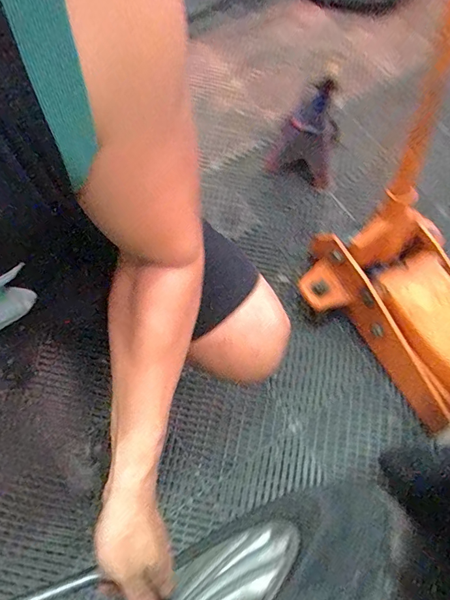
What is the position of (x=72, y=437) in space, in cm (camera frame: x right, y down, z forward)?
(-28.7, 25.8, 75.7)

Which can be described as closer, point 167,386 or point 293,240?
point 167,386

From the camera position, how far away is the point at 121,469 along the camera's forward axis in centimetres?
39.0

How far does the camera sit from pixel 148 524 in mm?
377

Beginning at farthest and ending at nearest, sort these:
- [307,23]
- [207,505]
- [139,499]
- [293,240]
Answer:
[307,23]
[293,240]
[207,505]
[139,499]

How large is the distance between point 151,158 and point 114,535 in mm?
331

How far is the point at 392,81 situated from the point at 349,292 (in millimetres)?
921

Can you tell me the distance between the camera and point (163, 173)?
0.975 feet

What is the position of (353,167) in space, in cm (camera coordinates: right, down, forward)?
(34.3, -35.4, 107.5)

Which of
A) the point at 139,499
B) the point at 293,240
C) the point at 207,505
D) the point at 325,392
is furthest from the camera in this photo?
the point at 293,240

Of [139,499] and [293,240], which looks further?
[293,240]

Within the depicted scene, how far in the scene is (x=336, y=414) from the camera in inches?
31.53

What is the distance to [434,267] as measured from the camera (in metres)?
0.758

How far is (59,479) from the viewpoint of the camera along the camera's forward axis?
72.8 cm

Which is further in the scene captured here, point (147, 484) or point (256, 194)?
point (256, 194)

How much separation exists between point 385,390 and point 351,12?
1.434m

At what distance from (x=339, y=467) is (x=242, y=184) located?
0.690 m

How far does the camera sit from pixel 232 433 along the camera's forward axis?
773mm

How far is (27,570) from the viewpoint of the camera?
66.6 cm

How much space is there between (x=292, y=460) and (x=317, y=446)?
0.057 metres

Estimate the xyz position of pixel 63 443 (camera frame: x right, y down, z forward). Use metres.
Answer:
(-0.301, 0.269, 0.753)

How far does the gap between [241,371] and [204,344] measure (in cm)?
5.4

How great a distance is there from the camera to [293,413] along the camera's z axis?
2.622 feet
